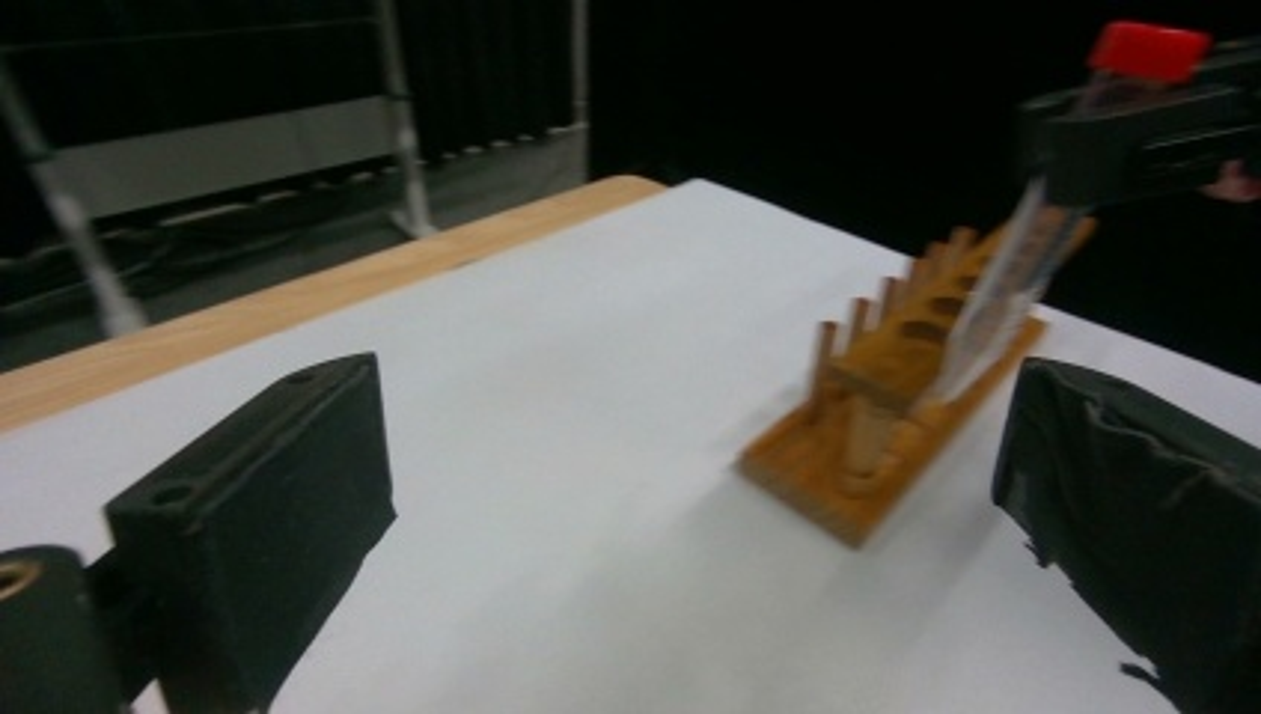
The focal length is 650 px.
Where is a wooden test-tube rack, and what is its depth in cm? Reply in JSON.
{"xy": [863, 426], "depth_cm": 26.6}
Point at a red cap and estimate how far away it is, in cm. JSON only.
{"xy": [1140, 52], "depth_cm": 15.9}
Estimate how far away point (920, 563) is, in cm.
27.8
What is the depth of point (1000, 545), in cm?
28.8
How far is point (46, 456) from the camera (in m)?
0.31
